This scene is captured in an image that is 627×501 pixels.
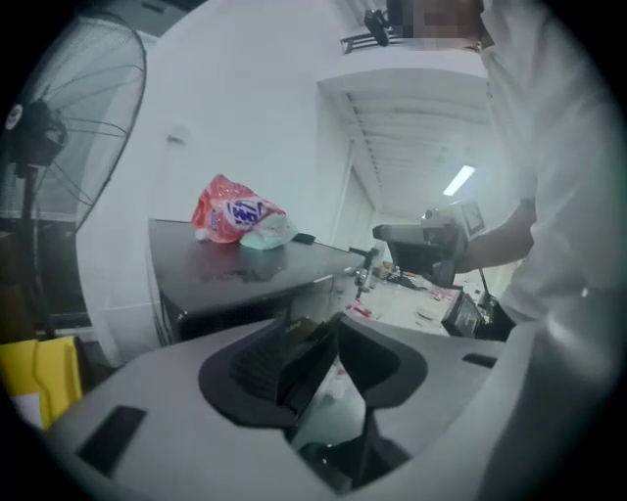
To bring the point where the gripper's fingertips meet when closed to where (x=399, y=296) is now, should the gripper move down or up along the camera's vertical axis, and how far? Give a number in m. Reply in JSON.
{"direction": "down", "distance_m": 1.340}

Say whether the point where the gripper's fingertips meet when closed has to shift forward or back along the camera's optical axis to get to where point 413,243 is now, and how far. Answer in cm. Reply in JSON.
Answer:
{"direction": "forward", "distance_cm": 8.4}

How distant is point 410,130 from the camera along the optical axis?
156.5cm

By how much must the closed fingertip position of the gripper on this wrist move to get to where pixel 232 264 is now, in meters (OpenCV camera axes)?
(-0.110, -0.032, 0.064)

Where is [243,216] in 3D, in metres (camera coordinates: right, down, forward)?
(-0.141, -0.064, 0.279)

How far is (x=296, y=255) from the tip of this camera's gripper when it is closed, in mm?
212

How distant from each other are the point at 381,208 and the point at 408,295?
11.771 ft

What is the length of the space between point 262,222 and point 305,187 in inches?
49.32

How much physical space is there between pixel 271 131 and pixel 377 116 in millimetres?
1666

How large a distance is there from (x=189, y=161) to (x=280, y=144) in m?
0.690

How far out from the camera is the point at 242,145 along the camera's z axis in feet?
2.525

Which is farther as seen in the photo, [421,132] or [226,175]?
[421,132]

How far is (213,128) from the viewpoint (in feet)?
1.924

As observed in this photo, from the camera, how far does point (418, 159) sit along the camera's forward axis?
2170 millimetres

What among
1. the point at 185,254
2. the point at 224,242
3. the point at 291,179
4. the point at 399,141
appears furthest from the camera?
the point at 399,141

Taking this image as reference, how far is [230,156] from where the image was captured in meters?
0.737

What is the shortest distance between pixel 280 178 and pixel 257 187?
244 mm

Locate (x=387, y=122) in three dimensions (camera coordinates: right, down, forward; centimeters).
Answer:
(105.2, -178.6, 159.7)

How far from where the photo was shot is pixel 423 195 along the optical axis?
3.525 meters

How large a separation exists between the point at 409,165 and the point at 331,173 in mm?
1992

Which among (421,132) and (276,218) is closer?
(276,218)

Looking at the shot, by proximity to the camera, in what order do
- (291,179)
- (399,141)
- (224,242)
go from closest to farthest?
(224,242) → (291,179) → (399,141)

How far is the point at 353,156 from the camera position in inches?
84.28

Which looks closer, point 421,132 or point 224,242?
point 224,242

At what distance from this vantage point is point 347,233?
12.016ft

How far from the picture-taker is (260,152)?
888 millimetres

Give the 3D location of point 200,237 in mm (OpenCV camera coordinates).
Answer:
(-211, -20, 238)
